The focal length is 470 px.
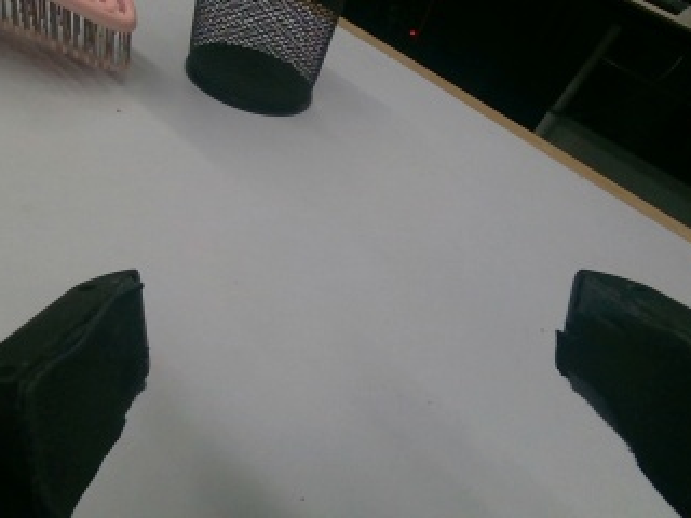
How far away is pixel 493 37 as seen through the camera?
163.2 centimetres

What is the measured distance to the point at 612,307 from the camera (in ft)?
0.277

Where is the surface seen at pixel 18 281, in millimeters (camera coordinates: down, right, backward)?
(7, -105, -142)

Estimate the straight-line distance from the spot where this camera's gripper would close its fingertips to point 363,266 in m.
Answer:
0.098

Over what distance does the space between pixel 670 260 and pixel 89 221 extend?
36.0cm

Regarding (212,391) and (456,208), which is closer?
(212,391)

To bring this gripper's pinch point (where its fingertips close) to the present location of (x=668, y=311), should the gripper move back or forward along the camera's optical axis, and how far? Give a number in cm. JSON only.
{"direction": "back", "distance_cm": 3.5}

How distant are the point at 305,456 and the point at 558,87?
5.457 ft

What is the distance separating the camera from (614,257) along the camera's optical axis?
308 mm

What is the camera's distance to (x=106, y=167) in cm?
19.4

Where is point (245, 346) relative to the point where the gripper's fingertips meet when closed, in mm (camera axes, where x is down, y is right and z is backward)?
(21, -35, -44)

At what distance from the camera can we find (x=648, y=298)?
81 mm

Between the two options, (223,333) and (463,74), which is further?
(463,74)

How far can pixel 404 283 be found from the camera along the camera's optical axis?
212mm

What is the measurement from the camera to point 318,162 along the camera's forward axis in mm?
260

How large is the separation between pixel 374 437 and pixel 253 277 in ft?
0.241

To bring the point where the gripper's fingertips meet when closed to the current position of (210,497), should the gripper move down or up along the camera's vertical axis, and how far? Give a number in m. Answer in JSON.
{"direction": "down", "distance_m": 0.054}

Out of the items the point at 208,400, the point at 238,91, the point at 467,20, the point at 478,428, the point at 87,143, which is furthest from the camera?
the point at 467,20

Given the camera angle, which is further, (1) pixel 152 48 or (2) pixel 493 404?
(1) pixel 152 48

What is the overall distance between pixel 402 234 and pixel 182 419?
145 millimetres

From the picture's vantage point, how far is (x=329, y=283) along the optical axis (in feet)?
0.635

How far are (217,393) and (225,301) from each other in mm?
37

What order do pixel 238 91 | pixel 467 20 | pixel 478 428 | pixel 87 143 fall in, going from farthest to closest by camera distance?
1. pixel 467 20
2. pixel 238 91
3. pixel 87 143
4. pixel 478 428

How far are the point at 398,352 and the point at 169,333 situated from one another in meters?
0.085

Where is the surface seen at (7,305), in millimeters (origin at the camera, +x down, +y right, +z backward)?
(14, -103, -135)

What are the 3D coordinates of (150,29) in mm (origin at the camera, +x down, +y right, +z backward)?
(-155, -132, -306)

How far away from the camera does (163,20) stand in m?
0.323
